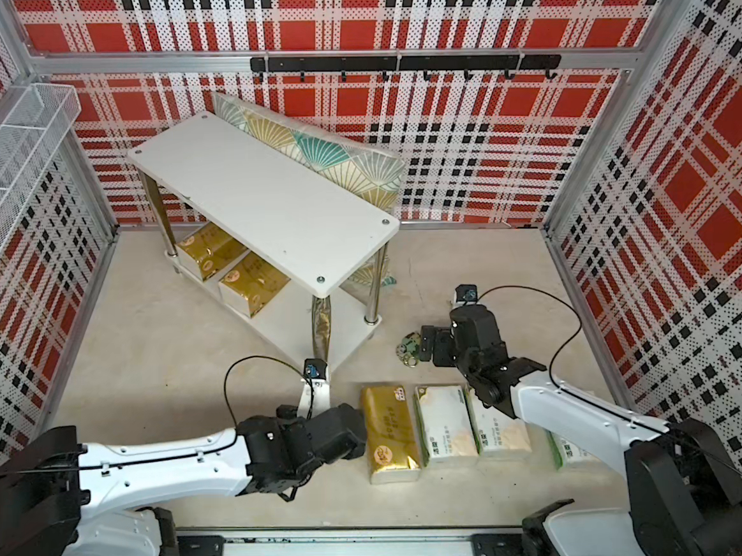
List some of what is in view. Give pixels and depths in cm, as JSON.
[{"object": "fan pattern cushion", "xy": [378, 180], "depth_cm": 81.1}, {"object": "white two-tier shelf", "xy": [289, 254], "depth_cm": 71.9}, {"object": "green sloth figure keychain", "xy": [409, 351], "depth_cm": 98.6}]
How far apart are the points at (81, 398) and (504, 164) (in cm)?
109.5
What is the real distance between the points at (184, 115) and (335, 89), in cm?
33.7
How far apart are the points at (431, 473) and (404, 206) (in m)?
0.693
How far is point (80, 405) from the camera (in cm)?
93.6
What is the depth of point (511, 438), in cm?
82.5
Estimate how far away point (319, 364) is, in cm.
71.3
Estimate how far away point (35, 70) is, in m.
0.909
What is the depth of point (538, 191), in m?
1.202
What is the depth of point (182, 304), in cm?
108.2
